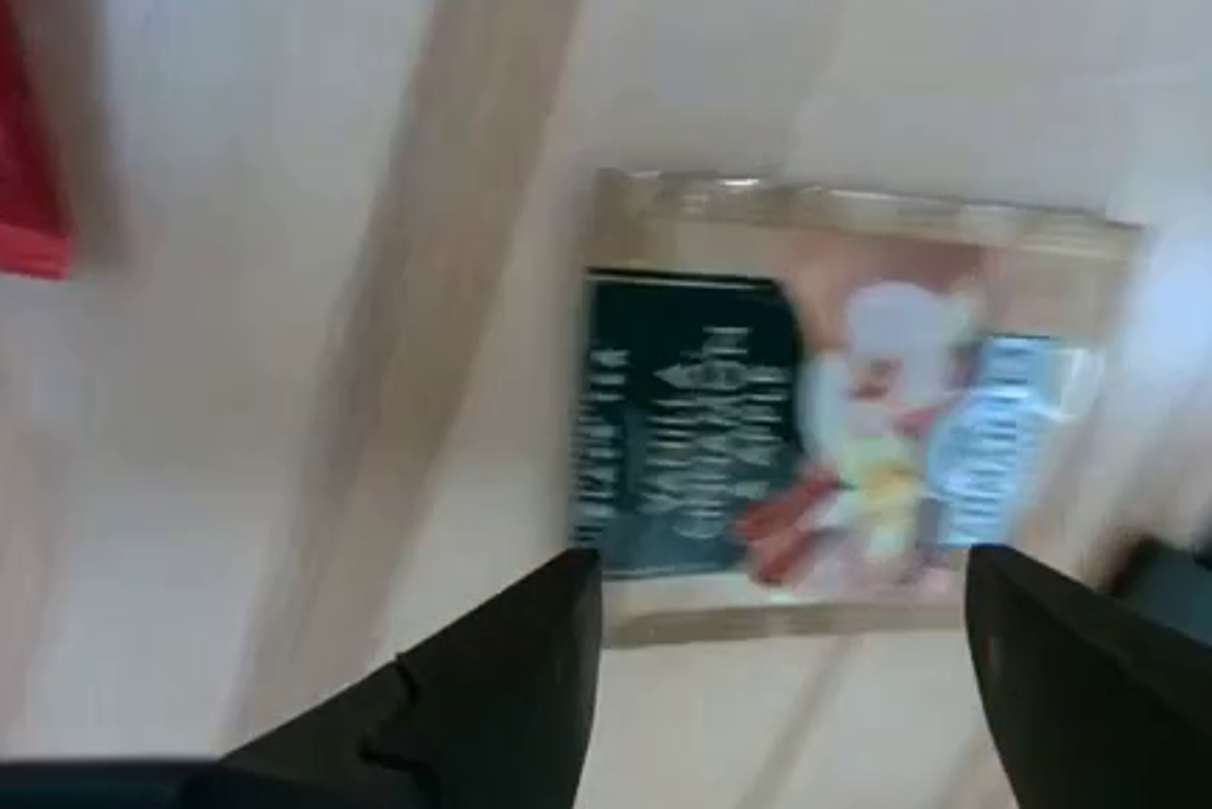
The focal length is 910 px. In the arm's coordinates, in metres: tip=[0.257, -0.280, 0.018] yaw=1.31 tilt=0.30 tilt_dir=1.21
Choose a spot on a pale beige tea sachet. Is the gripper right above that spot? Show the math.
Pale beige tea sachet: at (829, 418)
Going straight down, the gripper lands at: (732, 511)
Error right in the picture ≈ 0.014 m
Error up in the picture ≈ 0.013 m
Picture right, in the arm's axes = (cos(yaw), sin(yaw)) = (cos(1.31), sin(1.31)) = (0.258, 0.966)
Picture up, in the arm's axes = (-sin(yaw), cos(yaw)) = (-0.966, 0.258)
Move = error right × picture right + error up × picture up = 0.014 × (0.258, 0.966) + 0.013 × (-0.966, 0.258) = (-0.009, 0.017) m
Goal = tip + move = (0.257, -0.280) + (-0.009, 0.017) = (0.248, -0.263) m
Distance to move = √((-0.009)² + 0.017²) = 0.019 m
Lined up (within 0.02 m)? 0.019 < 0.02, so yes
